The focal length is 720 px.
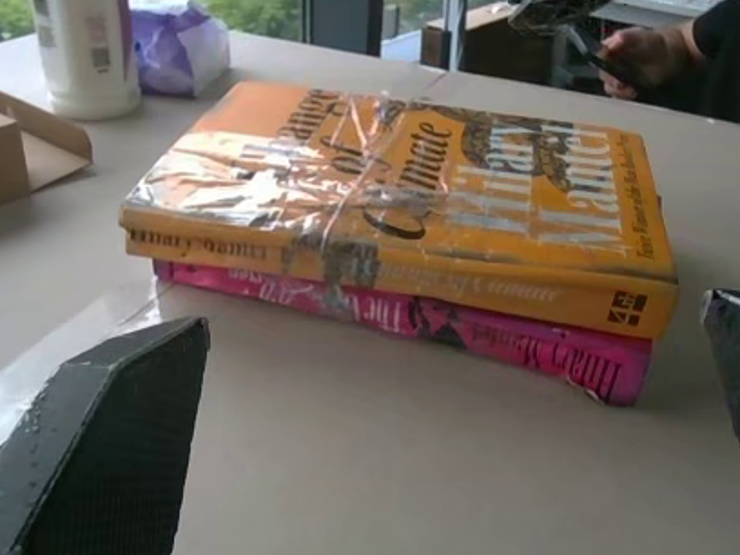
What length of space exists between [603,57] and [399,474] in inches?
30.10

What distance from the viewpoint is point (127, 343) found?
8.5 centimetres

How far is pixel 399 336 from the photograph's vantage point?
32.5 centimetres

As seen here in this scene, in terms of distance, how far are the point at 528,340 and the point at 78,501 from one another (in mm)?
246

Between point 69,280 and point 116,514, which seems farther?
point 69,280

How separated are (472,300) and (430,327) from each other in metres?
0.03

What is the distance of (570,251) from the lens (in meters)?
0.29

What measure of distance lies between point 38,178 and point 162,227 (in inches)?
7.42

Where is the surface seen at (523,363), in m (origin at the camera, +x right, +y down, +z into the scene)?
(0.065, 0.037, 0.301)

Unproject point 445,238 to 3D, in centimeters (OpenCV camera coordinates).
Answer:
(3.1, -1.6, 29.4)

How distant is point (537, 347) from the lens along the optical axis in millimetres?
292

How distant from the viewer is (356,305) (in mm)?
313

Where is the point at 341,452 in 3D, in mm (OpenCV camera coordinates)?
(-10, 65, 264)

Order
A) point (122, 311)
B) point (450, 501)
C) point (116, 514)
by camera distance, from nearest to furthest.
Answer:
point (116, 514) → point (450, 501) → point (122, 311)

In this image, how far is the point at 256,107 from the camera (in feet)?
1.34

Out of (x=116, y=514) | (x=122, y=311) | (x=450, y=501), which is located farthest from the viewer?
(x=122, y=311)

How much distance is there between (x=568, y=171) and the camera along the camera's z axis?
0.35m

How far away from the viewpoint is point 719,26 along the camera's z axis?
0.90 m

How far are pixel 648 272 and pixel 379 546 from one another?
14.3 centimetres

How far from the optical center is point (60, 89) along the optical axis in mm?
542

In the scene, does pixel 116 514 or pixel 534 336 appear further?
pixel 534 336

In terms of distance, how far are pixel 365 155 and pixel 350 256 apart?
0.276ft

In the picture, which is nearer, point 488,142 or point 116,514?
point 116,514
